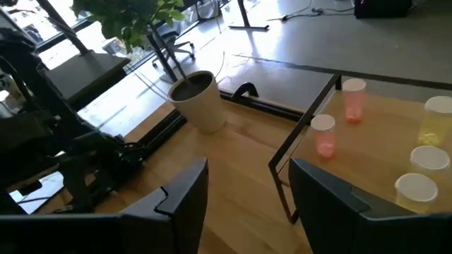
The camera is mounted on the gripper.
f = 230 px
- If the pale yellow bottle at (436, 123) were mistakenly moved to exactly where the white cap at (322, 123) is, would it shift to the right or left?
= left
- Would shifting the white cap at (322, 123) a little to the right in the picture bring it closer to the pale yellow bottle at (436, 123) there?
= yes
